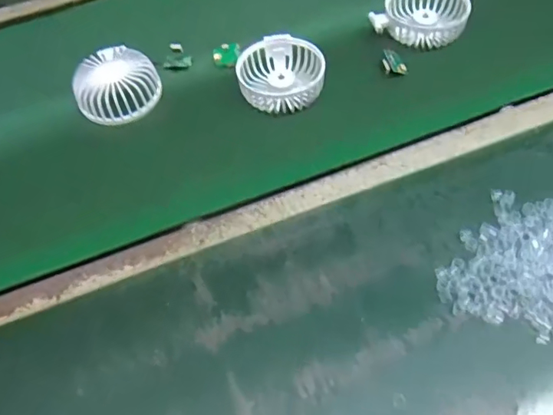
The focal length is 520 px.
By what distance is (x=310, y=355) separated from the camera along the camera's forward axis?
14.62 inches

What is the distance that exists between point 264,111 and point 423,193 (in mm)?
180

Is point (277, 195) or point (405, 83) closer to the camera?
point (277, 195)

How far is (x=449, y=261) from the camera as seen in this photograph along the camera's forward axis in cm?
40.5

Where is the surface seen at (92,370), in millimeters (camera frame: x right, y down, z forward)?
(-132, 116, 374)

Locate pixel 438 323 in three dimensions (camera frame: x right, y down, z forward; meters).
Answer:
(0.117, 0.084, 0.378)

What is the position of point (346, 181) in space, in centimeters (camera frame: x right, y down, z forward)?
(6.2, -2.3, 46.2)

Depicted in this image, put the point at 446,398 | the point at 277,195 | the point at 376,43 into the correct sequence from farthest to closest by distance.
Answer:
the point at 376,43 > the point at 277,195 > the point at 446,398

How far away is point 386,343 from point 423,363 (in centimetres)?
2.8

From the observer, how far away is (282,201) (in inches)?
17.91

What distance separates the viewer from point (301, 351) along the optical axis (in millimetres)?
374

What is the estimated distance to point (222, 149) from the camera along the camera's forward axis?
53.3 cm

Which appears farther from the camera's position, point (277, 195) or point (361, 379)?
point (277, 195)

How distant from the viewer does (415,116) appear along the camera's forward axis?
509mm

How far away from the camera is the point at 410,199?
0.440 meters

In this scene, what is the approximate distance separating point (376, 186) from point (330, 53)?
18.7 cm

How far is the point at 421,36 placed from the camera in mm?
565

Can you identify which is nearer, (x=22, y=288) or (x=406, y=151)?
(x=22, y=288)

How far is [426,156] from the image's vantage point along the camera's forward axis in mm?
471

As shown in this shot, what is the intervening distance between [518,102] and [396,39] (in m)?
0.147

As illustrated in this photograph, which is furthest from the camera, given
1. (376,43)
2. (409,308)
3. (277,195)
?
(376,43)

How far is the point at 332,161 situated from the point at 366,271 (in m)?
0.139

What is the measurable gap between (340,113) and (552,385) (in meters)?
0.297
